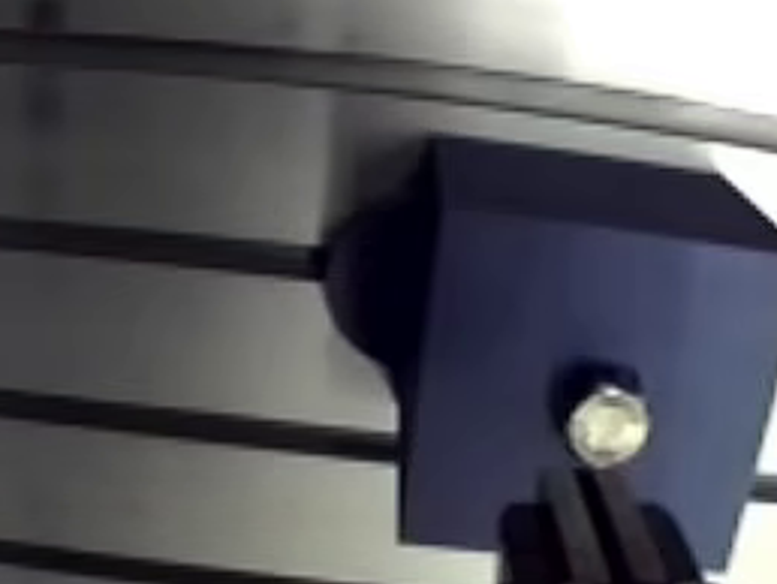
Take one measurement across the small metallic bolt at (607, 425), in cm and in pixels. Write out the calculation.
Physical span ≈ 1.6 cm
Endpoints: (567, 425), (649, 425)
Span in pixels = 649 - 567 = 82 px
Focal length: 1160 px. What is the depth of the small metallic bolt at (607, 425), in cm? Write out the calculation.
Depth = focal length * physical span / span in pixels = 1160 * 1.6 / 82 = 22.6 cm
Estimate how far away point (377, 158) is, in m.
0.281
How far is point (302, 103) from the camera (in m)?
0.275
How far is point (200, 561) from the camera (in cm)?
33.2
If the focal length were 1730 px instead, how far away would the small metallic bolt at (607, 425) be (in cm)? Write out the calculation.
Depth = focal length * physical span / span in pixels = 1730 * 1.6 / 82 = 33.8 cm
